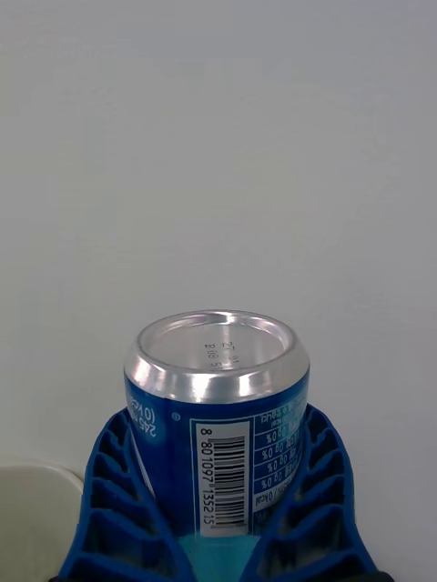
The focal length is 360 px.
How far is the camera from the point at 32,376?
29.9cm

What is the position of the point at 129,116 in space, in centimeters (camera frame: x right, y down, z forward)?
(-5.5, -11.5, 23.1)

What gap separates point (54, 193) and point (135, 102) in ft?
0.279

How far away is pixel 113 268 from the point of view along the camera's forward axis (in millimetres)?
256

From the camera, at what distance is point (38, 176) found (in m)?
0.253

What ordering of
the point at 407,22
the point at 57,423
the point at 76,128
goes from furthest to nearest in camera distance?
the point at 57,423 → the point at 76,128 → the point at 407,22

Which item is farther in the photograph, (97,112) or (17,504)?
(17,504)

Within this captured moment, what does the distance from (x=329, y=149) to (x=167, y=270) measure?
0.128 meters

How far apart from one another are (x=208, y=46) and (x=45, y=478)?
36.7 cm

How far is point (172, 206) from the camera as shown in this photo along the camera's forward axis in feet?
0.785

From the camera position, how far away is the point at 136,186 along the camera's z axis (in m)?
0.242

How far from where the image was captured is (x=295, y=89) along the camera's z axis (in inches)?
8.44

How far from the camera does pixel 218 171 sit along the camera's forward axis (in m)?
0.229

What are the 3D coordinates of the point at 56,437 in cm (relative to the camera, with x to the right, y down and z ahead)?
(-13.9, 12.7, 31.2)

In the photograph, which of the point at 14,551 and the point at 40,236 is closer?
the point at 40,236

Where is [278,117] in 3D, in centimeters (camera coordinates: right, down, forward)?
(3.9, -10.8, 21.7)

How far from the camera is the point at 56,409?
30.1cm

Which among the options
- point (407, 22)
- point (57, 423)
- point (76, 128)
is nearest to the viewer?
point (407, 22)

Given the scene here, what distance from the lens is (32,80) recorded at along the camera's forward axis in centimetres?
24.2

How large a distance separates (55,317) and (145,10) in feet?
0.717

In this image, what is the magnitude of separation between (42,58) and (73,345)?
7.94 inches

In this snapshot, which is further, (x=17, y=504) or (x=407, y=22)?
(x=17, y=504)

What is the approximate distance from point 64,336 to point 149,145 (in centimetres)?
15.5
